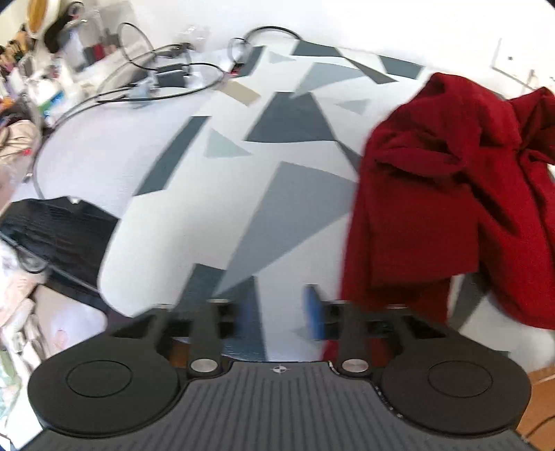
Input: What is the direct line distance between the spot at pixel column 371, row 192 and the spot at pixel column 283, row 30?
Options: 179mm | 484mm | 796mm | 294mm
Output: 484mm
Input: Need depth of the spot at pixel column 73, row 301 from the camera.
Options: 100mm | 214mm | 457mm
Output: 457mm
Input: For the log: distance between the spot at pixel column 483, row 334 and the spot at pixel column 73, row 301?
Options: 154mm | 71mm | 334mm | 725mm
Output: 725mm
